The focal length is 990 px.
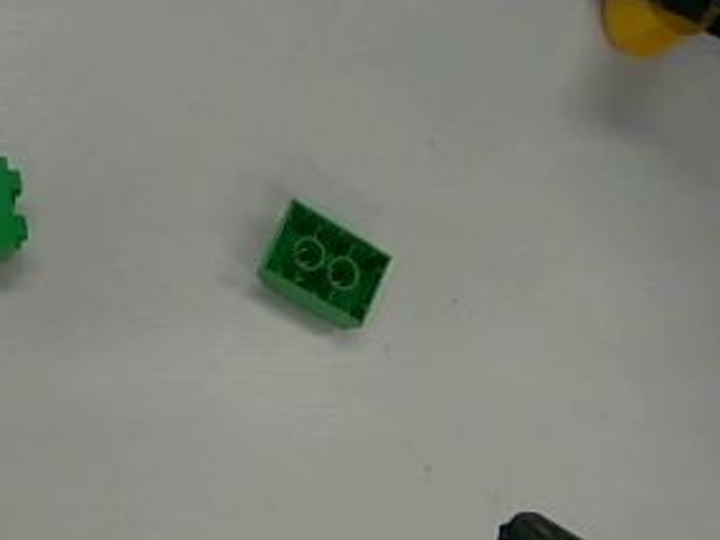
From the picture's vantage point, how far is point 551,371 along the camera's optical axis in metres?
0.453

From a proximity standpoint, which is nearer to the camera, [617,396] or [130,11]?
[130,11]

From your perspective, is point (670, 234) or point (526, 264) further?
point (670, 234)

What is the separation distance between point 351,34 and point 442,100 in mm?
49

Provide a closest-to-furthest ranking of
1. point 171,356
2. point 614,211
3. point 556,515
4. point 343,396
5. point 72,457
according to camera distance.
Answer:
point 72,457
point 171,356
point 343,396
point 556,515
point 614,211

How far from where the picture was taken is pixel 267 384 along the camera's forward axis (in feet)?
1.284

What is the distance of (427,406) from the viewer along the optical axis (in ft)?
1.385

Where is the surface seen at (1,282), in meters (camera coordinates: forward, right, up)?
(0.352, -0.130, -0.004)

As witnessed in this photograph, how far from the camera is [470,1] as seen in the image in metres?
0.462

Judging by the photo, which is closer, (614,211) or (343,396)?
(343,396)

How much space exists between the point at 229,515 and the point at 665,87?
0.966 ft

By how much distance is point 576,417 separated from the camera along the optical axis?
0.455 meters

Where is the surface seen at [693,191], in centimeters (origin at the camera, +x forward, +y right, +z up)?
(50.4, 15.8, 3.6)

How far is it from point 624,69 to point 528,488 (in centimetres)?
20.2

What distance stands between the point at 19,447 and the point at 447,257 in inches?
7.77

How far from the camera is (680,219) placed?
498 millimetres

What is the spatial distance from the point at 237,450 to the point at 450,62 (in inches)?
7.62

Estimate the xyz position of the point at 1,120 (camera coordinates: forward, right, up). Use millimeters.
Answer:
(361, -131, 55)

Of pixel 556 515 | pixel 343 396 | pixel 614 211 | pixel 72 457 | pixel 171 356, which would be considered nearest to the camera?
pixel 72 457

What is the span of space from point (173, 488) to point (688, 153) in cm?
29.8

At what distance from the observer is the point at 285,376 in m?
0.395

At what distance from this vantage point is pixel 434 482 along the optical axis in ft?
1.373

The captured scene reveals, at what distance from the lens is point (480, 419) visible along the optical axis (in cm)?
43.3
